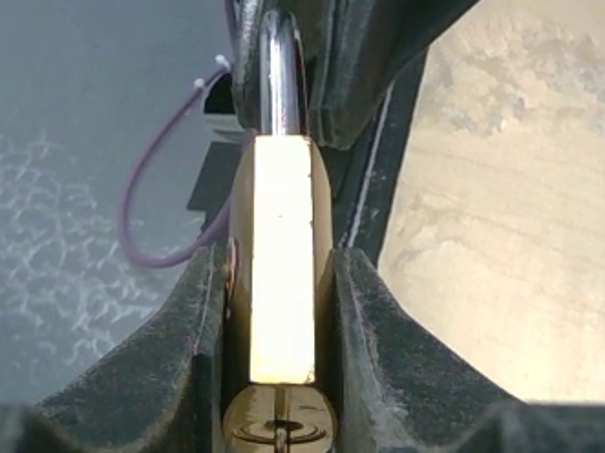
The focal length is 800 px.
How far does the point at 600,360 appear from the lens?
0.479m

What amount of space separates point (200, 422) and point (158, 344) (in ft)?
0.090

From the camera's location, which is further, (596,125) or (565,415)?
(596,125)

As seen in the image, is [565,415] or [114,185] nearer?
[565,415]

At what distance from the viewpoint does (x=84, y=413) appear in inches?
2.93

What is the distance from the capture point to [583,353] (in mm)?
483

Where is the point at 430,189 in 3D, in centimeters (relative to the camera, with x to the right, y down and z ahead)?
(9.2, -2.8, 57.4)

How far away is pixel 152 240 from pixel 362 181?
0.536 feet

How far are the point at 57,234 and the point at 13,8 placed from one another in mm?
316

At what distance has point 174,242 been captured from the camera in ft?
1.944

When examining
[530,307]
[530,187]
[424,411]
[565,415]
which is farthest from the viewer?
[530,187]

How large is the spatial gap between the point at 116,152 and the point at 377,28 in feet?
1.718

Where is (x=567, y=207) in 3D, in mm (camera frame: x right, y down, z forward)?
(179, -14, 540)

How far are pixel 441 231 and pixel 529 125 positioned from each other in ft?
0.360

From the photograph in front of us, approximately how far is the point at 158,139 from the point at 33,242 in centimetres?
12.8

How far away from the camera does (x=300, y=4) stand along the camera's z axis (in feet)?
0.550

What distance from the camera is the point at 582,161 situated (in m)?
0.557

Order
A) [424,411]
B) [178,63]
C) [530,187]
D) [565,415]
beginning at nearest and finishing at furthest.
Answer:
1. [565,415]
2. [424,411]
3. [530,187]
4. [178,63]

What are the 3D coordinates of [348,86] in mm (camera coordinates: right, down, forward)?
(9, -28, 156)

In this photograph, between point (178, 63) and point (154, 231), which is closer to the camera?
point (154, 231)

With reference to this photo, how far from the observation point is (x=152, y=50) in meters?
0.718

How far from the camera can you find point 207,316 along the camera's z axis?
10.6 cm

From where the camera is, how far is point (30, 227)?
63.4 centimetres
